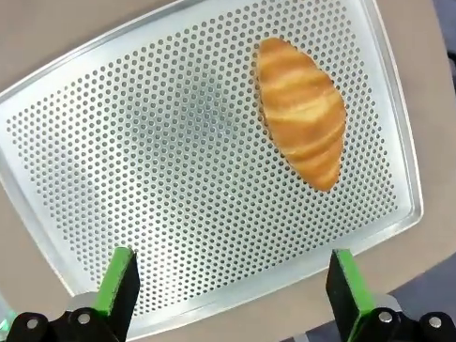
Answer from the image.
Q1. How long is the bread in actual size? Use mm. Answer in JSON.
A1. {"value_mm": 137}

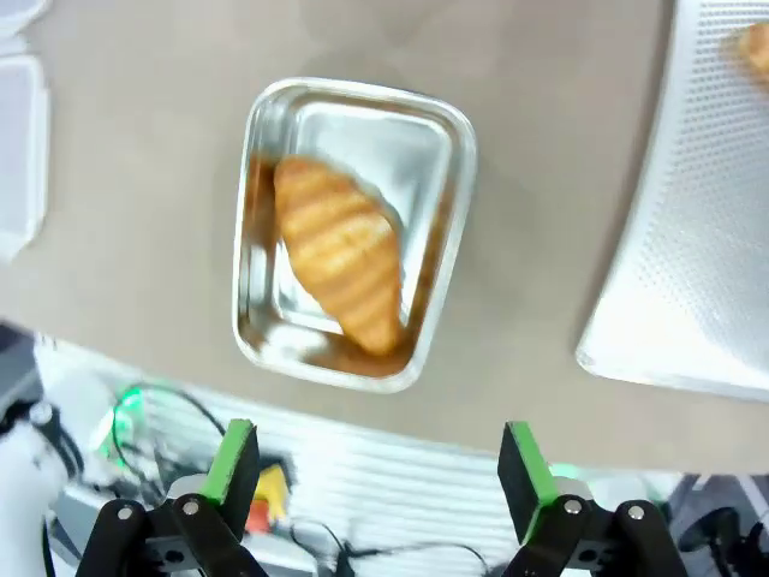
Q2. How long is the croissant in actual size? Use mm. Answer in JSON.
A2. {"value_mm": 128}

